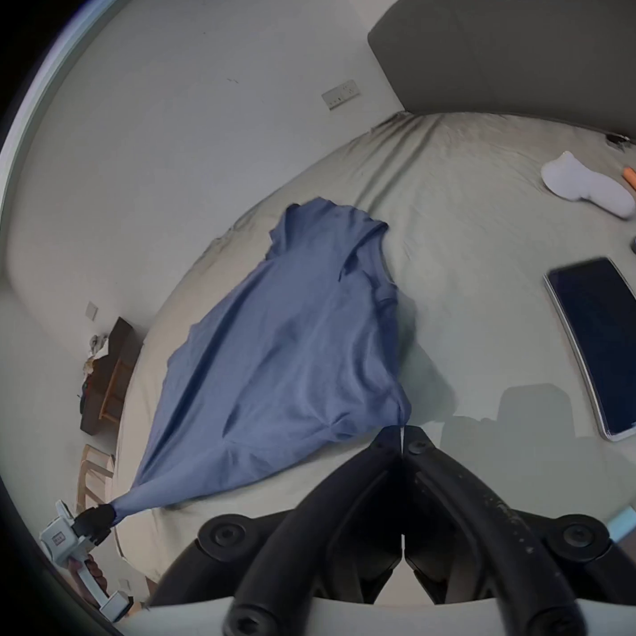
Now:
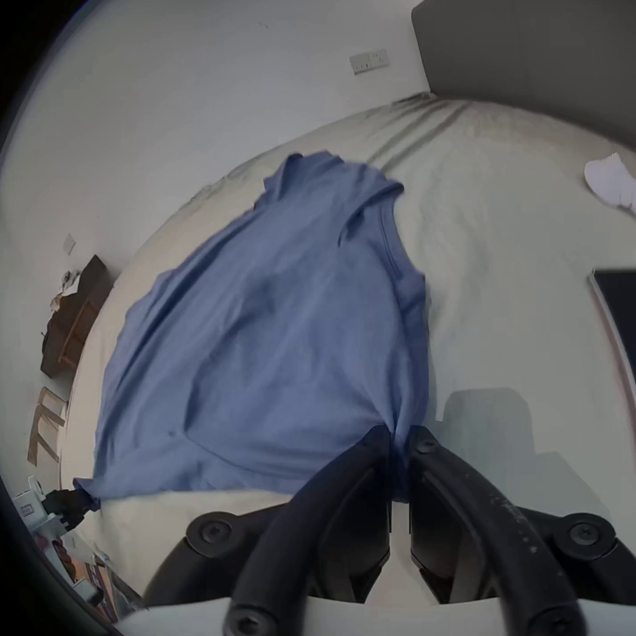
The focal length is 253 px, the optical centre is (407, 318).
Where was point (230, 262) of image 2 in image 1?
[255, 314]
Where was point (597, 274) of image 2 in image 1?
[552, 274]
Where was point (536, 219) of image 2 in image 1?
[498, 234]
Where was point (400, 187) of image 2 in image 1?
[385, 225]
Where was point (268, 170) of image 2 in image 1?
[270, 221]
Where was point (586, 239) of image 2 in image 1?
[543, 242]
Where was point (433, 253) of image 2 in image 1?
[414, 284]
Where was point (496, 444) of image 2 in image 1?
[469, 428]
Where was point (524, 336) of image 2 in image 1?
[487, 341]
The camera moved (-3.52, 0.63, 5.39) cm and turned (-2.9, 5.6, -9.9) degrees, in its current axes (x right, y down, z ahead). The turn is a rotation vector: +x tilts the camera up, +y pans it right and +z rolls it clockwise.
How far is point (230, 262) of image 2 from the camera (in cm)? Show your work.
Match in image 1: (255, 314)
Lens distortion: too large to triangulate
Estimated depth: about 30.0 cm
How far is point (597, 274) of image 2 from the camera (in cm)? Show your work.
Match in image 1: (552, 274)
Lens distortion: too large to triangulate
Estimated depth: about 16.6 cm
